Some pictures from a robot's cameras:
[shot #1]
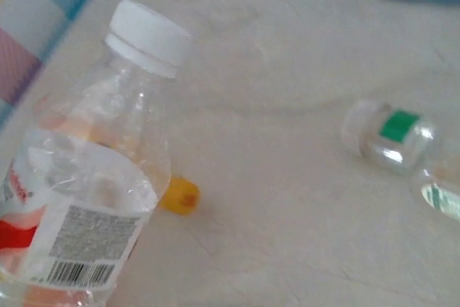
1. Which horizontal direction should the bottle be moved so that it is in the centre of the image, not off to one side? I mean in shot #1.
Right
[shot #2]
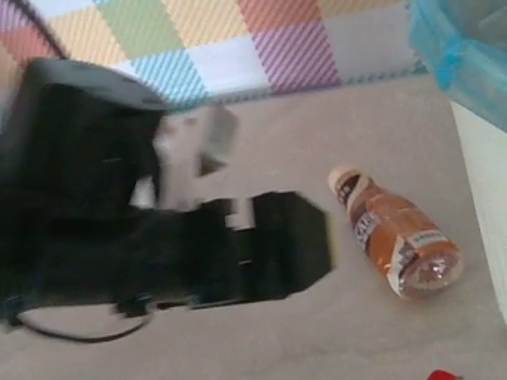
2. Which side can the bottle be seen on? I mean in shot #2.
Right
